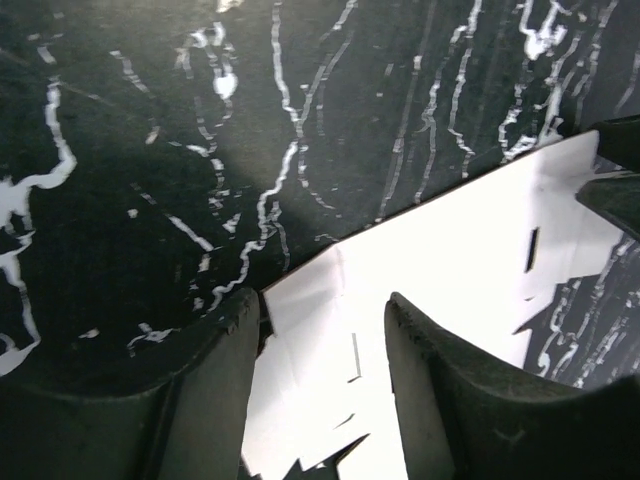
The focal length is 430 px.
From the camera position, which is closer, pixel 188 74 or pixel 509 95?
pixel 188 74

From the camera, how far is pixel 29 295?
4.47 inches

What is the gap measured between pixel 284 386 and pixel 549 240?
17.3cm

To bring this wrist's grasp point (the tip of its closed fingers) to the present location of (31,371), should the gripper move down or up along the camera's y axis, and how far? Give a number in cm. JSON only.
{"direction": "down", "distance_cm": 1.8}

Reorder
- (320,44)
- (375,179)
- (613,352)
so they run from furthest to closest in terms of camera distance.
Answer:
(613,352) > (375,179) > (320,44)

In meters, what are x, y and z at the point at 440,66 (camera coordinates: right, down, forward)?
(0.043, -0.062, 0.154)

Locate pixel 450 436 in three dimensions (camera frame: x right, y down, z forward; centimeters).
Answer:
(2.1, 3.1, 6.7)

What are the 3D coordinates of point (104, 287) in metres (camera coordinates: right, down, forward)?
(-0.061, 0.014, 0.123)

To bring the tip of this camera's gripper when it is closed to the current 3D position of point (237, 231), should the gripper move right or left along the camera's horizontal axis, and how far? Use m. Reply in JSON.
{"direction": "left", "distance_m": 0.026}

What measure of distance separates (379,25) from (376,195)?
58mm

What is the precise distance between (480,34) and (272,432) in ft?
0.59

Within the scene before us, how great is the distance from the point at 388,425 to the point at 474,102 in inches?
6.85

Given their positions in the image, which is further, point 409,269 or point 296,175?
point 409,269

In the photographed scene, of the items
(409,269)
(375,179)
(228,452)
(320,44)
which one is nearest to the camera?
(228,452)

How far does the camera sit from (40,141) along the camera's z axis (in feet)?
0.33

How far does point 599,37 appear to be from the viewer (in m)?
0.20

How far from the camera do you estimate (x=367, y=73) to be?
139mm

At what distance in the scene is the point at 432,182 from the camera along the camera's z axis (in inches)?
6.99

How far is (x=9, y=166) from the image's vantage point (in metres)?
0.10

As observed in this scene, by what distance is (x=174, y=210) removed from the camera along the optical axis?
0.409 feet

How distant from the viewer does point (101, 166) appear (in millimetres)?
110

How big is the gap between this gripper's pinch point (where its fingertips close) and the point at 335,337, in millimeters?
42

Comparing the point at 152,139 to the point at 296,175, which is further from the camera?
the point at 296,175

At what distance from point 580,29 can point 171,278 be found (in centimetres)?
19.7

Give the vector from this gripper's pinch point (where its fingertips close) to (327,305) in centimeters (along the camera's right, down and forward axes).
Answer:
(0.3, 0.7, 2.5)

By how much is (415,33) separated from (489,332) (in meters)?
0.18

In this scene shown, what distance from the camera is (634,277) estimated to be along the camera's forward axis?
0.37 meters
